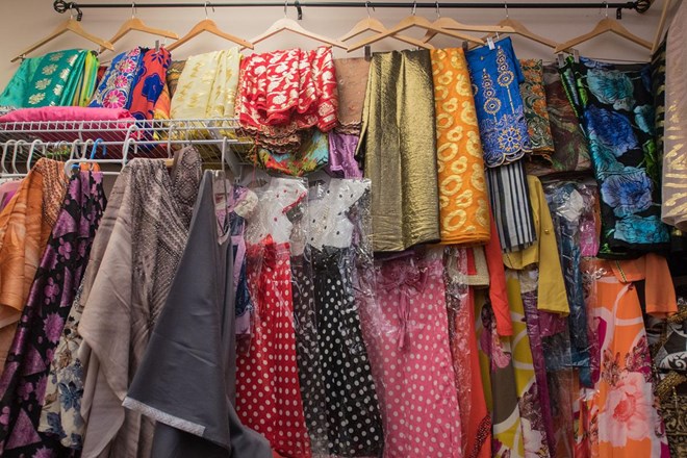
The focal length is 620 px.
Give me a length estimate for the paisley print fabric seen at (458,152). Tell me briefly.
I'd put the paisley print fabric seen at (458,152) at 0.66 m.

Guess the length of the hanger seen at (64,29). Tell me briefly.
That's around 0.43 m.

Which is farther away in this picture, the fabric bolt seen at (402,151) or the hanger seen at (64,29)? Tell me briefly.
It's the hanger.

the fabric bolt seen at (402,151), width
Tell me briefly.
The fabric bolt seen at (402,151): about 0.28 m.

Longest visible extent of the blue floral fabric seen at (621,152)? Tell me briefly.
Approximately 0.69 m.

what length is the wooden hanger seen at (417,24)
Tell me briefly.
around 0.51 m

